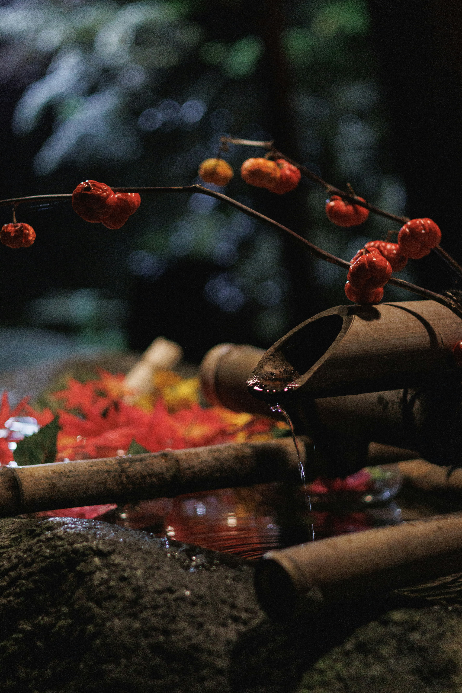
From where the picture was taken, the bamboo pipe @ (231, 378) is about 70.0 centimeters away.
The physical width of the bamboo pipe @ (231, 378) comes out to 6.5 centimeters.
